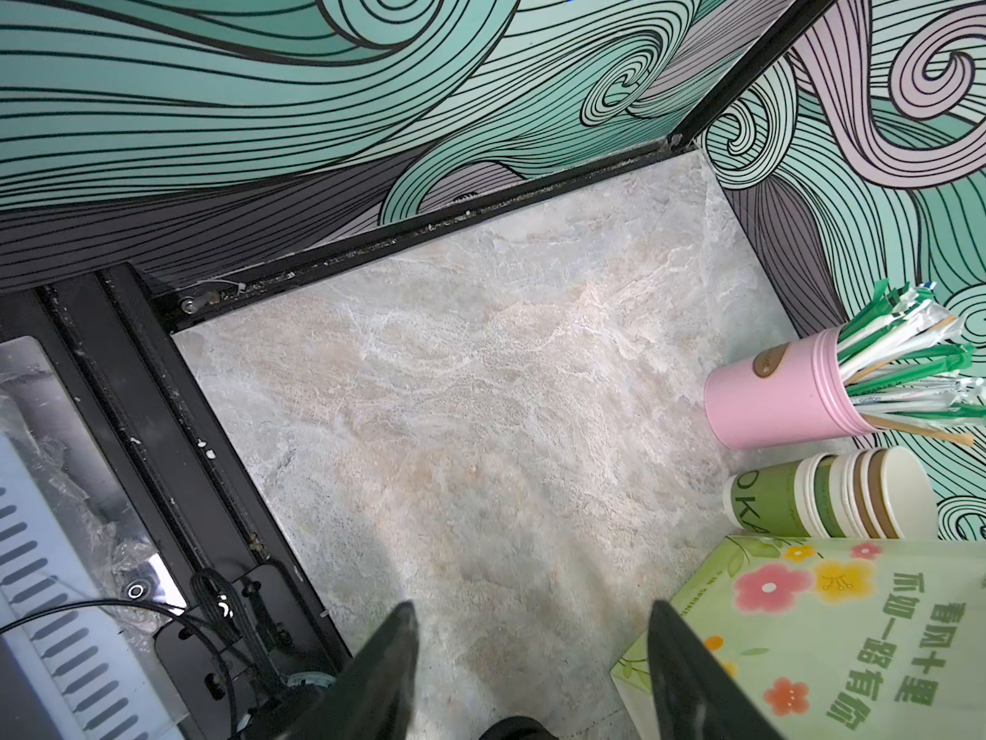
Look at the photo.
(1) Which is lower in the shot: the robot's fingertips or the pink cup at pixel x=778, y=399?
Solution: the robot's fingertips
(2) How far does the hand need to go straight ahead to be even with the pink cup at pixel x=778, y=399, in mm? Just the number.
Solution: 324
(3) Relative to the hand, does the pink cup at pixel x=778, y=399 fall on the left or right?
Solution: right
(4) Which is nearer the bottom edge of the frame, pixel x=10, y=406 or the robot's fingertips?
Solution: the robot's fingertips
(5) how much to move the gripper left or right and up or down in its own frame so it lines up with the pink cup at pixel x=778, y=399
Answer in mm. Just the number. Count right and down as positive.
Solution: [262, 131]
